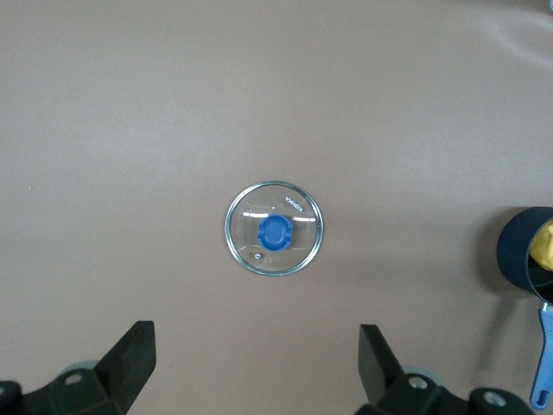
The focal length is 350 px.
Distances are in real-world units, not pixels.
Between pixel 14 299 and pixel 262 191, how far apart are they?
0.483 meters

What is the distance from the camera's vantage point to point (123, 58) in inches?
23.06

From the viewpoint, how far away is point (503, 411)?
0.298 ft

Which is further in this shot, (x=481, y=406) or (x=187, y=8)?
(x=187, y=8)

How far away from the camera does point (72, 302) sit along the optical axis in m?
0.619

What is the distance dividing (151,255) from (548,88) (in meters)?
0.768

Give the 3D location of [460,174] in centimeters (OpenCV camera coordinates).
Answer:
(33.3, -5.9, 62.3)

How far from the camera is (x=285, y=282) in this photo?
0.629 metres

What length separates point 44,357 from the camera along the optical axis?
62.6 cm

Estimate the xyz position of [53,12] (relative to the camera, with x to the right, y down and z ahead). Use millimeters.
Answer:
(-368, -322, 576)

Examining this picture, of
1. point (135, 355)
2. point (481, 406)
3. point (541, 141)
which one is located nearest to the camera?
point (481, 406)

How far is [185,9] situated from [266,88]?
0.186m

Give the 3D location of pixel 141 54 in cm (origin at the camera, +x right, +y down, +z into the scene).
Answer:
(-22.7, -25.8, 58.6)

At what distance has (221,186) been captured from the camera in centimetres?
61.0

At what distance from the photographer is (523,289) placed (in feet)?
2.120

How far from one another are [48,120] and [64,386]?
617 millimetres

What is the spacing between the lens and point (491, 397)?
0.096 meters

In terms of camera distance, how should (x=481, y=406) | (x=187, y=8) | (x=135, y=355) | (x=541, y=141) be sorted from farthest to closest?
(x=541, y=141) > (x=187, y=8) > (x=135, y=355) > (x=481, y=406)

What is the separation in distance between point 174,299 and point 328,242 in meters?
0.296

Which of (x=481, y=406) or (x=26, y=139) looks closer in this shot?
(x=481, y=406)

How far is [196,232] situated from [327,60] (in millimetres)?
377

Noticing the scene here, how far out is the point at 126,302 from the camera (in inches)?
24.51

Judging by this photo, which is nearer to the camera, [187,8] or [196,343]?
[187,8]
